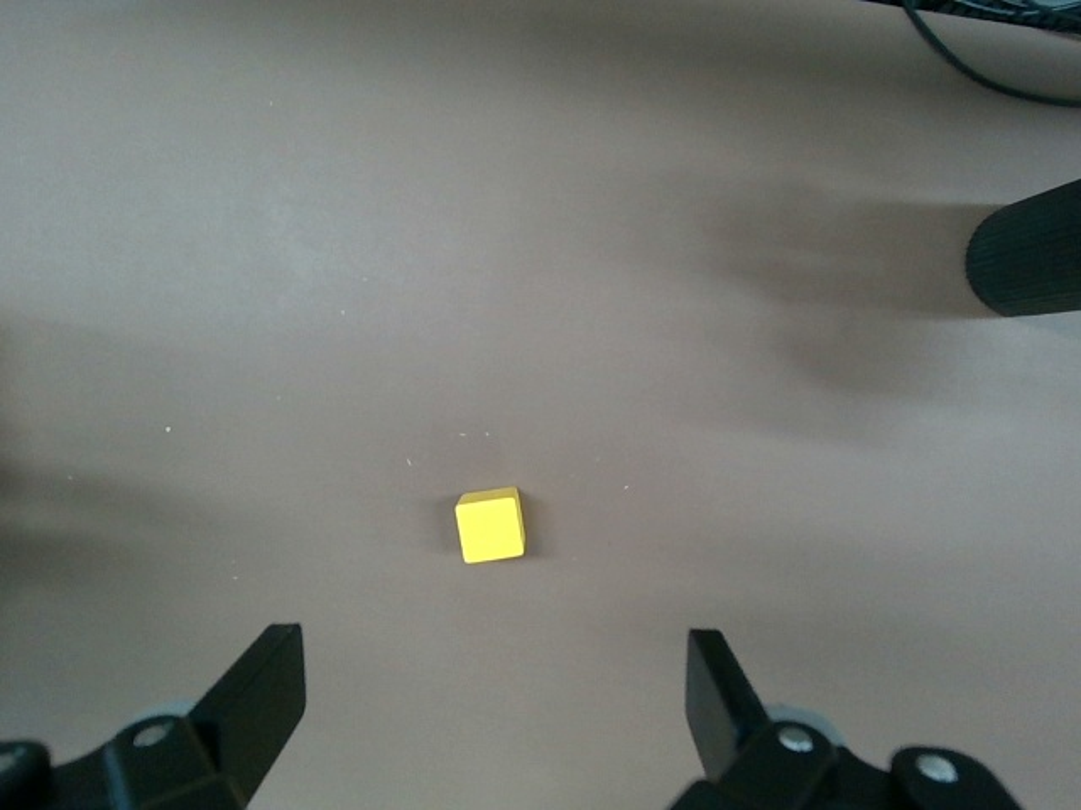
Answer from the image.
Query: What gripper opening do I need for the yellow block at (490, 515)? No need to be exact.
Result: 5 centimeters
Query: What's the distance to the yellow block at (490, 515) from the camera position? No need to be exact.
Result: 53 centimeters
